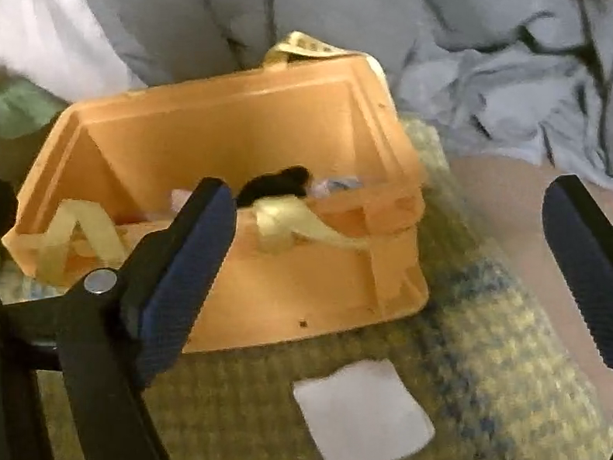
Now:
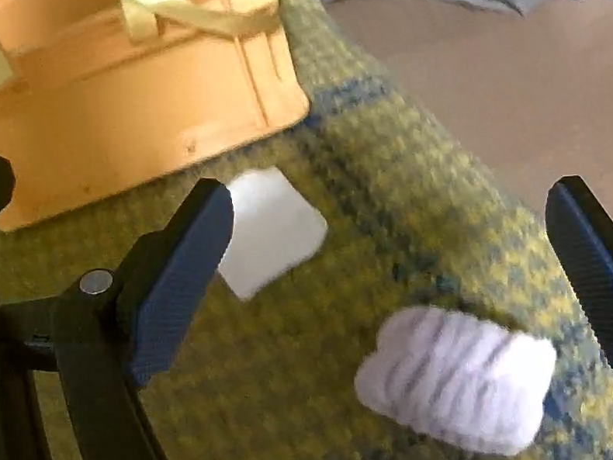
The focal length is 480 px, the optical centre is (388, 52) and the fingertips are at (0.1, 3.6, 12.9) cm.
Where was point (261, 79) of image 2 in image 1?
[384, 270]
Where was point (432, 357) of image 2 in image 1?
out of view
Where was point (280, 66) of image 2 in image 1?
[406, 256]
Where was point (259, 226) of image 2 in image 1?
[364, 417]
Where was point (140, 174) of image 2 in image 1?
[248, 338]
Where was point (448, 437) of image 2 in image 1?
out of view
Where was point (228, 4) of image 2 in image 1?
[371, 224]
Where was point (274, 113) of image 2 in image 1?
[392, 300]
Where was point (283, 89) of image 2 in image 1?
[405, 279]
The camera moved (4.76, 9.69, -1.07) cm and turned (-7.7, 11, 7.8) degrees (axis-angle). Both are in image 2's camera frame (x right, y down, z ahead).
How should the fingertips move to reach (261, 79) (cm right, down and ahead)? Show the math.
In image 1: (384, 270)
Lens distortion: too large to triangulate
Depth ≈ 33.8 cm
Right of the camera ≈ -9.1 cm
Down from the camera ≈ 2.0 cm
From the fingertips = (right, down, depth) - fingertips = (-9.1, 2.0, 33.8) - (0.1, 3.6, 12.9) = (-9.2, -1.6, 20.9) cm
Is that point where the fingertips would close? no
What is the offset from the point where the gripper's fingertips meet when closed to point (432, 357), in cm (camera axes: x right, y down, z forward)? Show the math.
In image 1: out of view, so can't triangulate
Depth ≈ 17.5 cm
Right of the camera ≈ 1.9 cm
Down from the camera ≈ 13.1 cm
From the fingertips = (right, down, depth) - fingertips = (1.9, 13.1, 17.5) - (0.1, 3.6, 12.9) = (1.8, 9.5, 4.6) cm
Is that point where the fingertips would close? no
